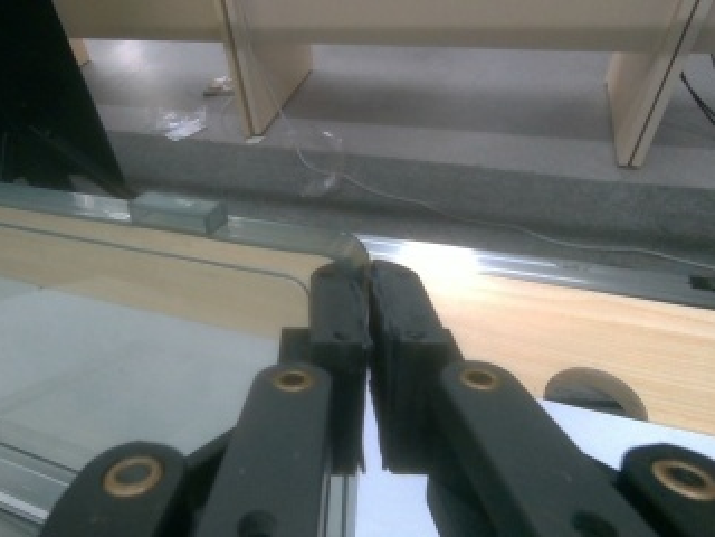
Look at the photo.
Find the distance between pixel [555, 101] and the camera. 1.80 m
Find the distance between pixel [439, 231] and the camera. 1.33 m
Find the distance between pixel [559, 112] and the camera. 1.74 m
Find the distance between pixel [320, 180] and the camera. 1.51 m
